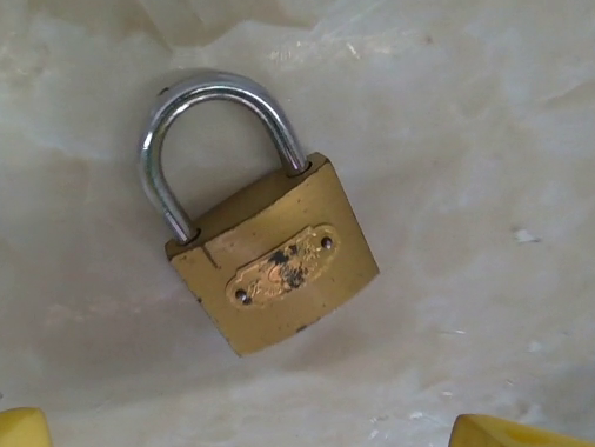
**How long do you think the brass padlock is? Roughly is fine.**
~71 mm.

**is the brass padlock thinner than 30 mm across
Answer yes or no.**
No.

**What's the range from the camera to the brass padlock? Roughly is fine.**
~118 mm.

